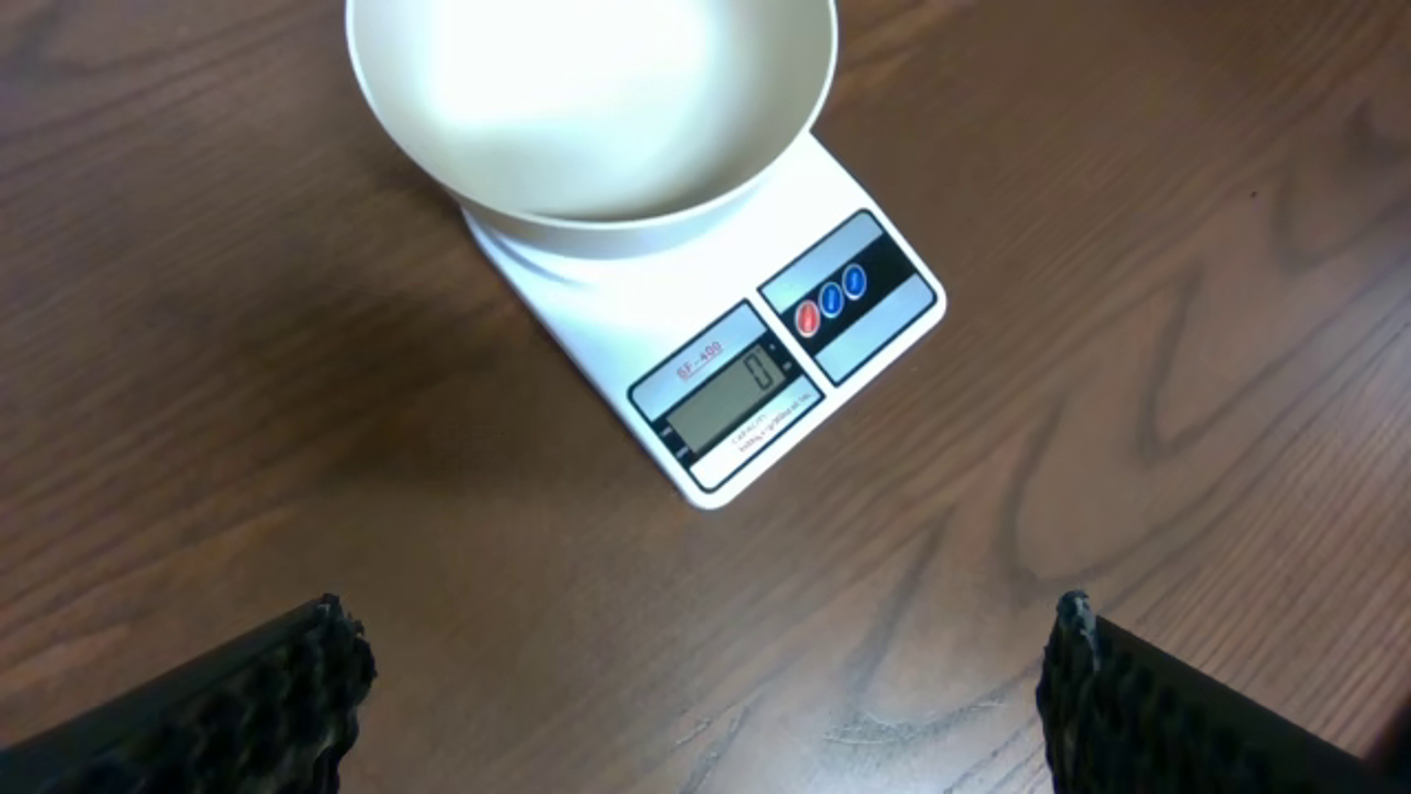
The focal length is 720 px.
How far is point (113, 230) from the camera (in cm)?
31.2
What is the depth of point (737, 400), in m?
0.303
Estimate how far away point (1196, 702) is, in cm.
7.0
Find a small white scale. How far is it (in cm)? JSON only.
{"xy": [728, 334], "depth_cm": 30.7}
